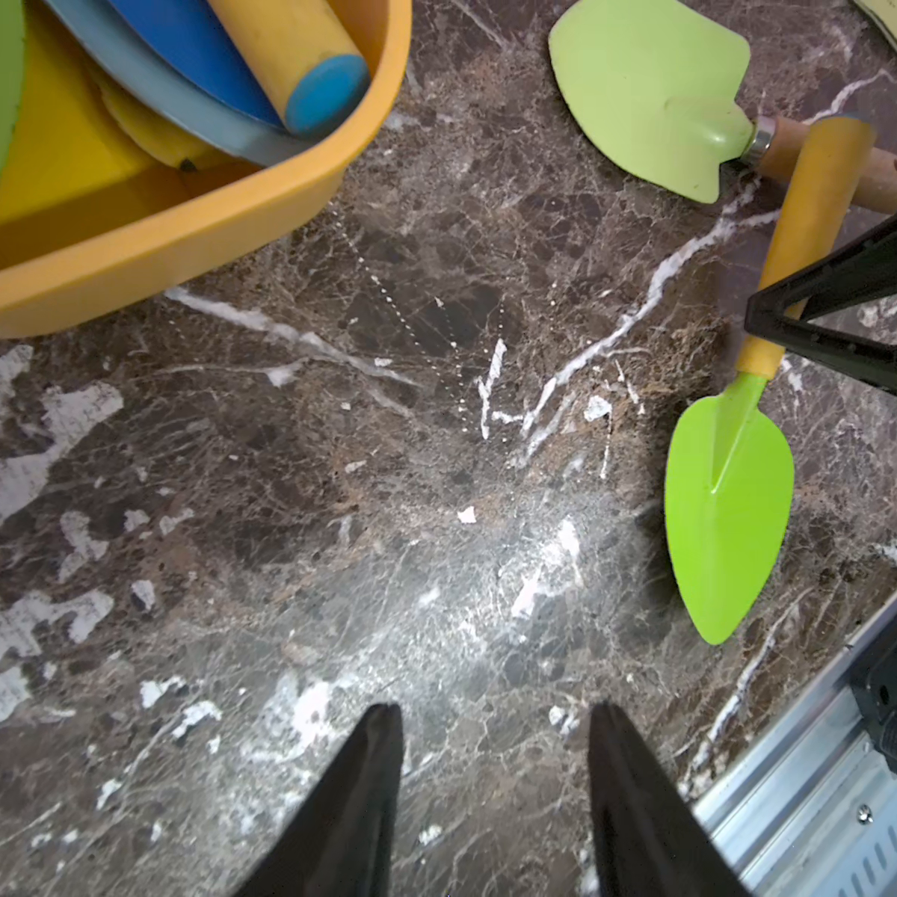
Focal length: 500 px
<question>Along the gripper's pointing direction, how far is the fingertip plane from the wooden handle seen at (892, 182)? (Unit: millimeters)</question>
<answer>200 mm</answer>
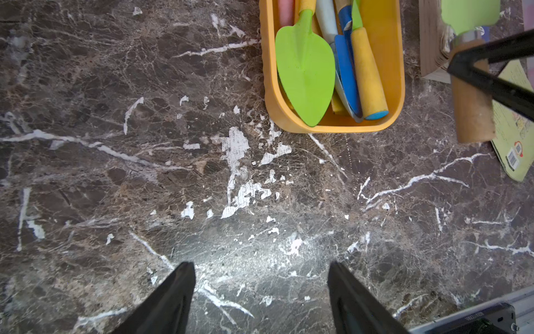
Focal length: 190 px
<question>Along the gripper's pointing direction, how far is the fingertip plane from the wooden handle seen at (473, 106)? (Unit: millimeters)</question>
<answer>93 mm</answer>
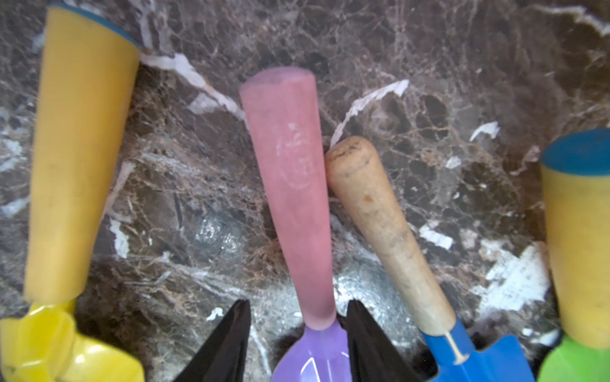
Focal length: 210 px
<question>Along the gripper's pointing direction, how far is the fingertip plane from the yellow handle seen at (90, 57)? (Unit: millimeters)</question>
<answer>21 mm</answer>
